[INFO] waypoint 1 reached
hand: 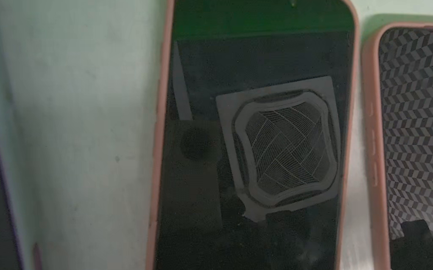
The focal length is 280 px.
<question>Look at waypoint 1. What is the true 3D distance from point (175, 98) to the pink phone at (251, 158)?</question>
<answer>3.6 cm</answer>
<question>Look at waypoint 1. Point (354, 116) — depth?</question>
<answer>12.7 cm</answer>
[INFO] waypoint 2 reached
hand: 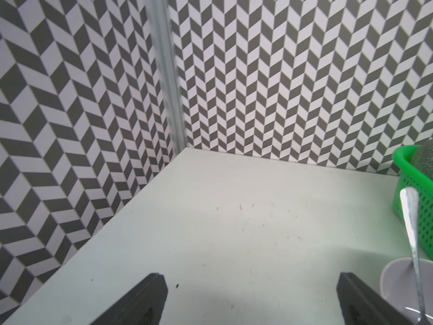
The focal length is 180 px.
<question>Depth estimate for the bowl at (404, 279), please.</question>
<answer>18.6 cm</answer>
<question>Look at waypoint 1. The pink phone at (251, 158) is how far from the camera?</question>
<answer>11.2 cm</answer>
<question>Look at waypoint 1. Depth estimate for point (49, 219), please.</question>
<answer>10.5 cm</answer>
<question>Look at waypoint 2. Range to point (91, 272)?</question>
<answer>25.5 cm</answer>
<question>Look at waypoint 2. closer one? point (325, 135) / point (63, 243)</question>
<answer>point (63, 243)</answer>
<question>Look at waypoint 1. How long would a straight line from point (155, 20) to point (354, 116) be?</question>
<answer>9.5 cm</answer>
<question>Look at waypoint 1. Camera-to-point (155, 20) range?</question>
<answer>11.0 cm</answer>
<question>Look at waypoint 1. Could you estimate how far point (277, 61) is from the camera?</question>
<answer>11.2 cm</answer>
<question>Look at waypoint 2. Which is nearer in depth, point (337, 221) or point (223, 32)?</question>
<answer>point (337, 221)</answer>
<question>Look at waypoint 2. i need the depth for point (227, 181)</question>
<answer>41.6 cm</answer>
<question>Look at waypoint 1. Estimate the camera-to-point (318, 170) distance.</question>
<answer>11.7 cm</answer>
